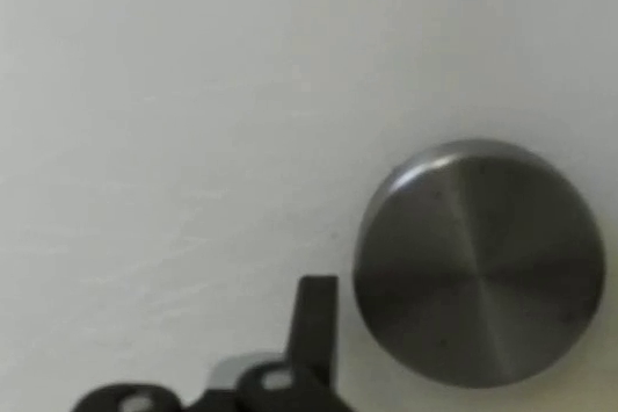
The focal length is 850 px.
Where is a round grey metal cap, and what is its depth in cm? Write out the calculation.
Pixel: (479, 269)
Edge pixels: (363, 225), (597, 303)
Size in the image = sqrt((597 - 363)**2 + (303 - 225)**2) = 247 px
Actual size ~ 4.4 cm
Depth = focal length * actual size / size in the image = 850 * 4.4 / 247 = 15.1 cm
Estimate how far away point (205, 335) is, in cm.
17.2
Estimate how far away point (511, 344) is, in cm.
15.4
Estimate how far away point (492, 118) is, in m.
0.16
